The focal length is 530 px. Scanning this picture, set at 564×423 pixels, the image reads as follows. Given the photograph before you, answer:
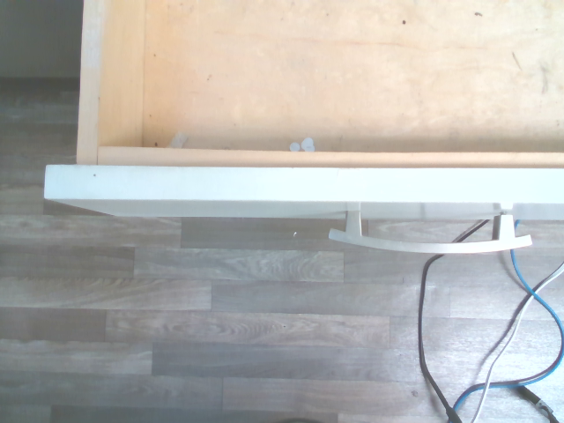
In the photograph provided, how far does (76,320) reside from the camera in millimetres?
1147

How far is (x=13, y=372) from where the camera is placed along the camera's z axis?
1144mm

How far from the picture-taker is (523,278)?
112.0cm

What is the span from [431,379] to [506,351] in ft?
0.541

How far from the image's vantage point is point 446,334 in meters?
1.117

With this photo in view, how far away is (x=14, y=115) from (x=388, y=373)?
38.39 inches

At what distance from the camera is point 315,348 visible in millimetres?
1124

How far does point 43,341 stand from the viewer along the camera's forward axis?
114.6 cm

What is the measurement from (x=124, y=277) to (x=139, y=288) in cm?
4.1

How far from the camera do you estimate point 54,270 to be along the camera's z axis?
1.156 m

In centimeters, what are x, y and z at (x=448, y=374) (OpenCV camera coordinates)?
(34.0, 34.4, 111.1)

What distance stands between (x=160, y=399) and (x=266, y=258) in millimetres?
368

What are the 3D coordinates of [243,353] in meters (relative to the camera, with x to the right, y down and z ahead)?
(-0.083, 0.309, 1.128)

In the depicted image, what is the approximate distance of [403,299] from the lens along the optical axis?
1126 millimetres

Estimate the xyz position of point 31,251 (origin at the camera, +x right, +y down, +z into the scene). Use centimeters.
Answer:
(-54.1, 9.6, 116.0)

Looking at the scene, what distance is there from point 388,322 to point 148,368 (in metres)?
0.514

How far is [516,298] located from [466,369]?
0.181 m

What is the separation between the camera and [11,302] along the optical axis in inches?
45.41
